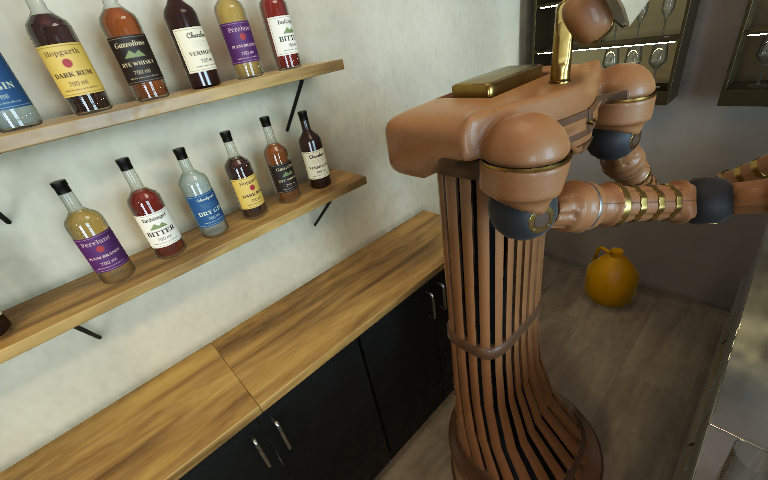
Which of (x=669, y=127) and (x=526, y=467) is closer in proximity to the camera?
(x=526, y=467)

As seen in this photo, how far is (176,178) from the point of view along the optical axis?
43.23 inches

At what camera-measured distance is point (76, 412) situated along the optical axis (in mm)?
1085

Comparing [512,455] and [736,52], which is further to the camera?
[736,52]

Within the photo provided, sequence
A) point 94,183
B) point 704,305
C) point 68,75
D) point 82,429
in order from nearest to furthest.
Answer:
point 68,75
point 94,183
point 82,429
point 704,305

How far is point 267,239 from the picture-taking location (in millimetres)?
1369

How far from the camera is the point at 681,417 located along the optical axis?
5.565ft

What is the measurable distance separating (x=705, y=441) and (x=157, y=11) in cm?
170.8

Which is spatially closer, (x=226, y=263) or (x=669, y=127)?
(x=226, y=263)

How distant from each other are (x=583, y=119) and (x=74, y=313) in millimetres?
1233

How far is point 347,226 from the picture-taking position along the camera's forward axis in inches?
64.19

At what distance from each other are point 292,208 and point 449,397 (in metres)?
1.44

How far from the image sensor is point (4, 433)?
97.9 cm

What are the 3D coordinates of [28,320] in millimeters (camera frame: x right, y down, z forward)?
(-852, 193, 847)

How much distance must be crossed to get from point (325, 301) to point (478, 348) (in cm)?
62.3

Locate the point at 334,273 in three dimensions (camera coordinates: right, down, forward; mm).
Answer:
(-221, 150, 1577)

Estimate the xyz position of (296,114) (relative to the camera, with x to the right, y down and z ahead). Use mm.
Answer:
(-325, -466, 1311)

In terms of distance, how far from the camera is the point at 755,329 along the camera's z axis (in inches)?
39.34

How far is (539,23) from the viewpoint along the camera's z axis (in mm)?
2065

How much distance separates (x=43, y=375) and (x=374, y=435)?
1170 mm

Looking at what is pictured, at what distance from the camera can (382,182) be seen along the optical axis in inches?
67.19

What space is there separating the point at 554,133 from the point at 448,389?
5.497 feet

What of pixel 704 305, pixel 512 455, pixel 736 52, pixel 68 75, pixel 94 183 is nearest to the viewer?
pixel 68 75
